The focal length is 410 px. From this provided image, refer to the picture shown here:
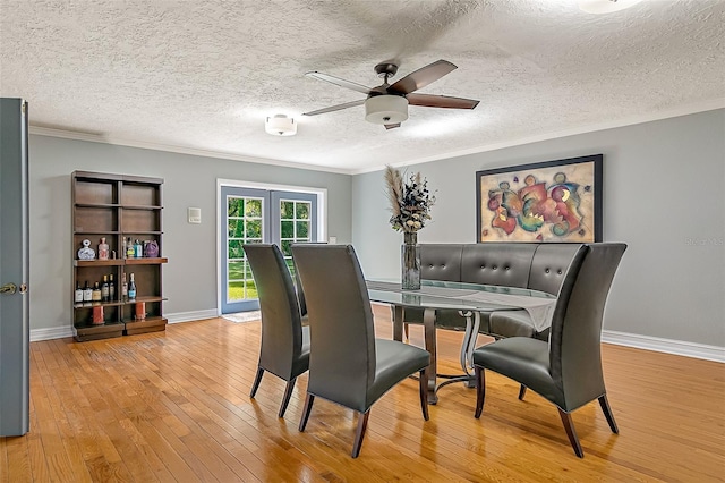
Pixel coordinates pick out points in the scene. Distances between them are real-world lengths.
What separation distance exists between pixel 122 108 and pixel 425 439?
11.8 ft

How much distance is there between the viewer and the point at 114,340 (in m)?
4.28

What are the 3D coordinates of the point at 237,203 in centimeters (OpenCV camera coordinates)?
(-178, -54, 583)

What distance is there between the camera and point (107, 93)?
3254 millimetres

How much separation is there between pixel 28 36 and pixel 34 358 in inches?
107

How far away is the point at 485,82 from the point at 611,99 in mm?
1242

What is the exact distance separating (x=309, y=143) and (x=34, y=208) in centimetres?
298

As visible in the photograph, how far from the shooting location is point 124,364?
136 inches

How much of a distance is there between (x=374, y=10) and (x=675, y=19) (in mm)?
1591

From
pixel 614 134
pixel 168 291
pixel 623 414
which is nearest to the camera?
pixel 623 414

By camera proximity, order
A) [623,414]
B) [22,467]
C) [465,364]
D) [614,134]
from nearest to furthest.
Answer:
[22,467]
[623,414]
[465,364]
[614,134]

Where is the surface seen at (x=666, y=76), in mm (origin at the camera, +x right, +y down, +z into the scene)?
(2193, -1188, 2961)

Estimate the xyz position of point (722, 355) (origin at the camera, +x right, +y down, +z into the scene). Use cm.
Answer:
(304, 96, 347)

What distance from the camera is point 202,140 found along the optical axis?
15.7 feet

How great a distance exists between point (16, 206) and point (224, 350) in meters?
2.17

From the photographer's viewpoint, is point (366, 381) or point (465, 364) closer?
point (366, 381)

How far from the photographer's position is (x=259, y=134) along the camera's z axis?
15.0 feet

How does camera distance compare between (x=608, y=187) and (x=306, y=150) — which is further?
(x=306, y=150)

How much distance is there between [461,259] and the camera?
4.31m

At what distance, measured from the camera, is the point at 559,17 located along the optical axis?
215 centimetres

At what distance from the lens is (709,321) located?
355 cm

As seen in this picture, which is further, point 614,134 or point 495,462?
point 614,134

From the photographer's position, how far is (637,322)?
3.98m
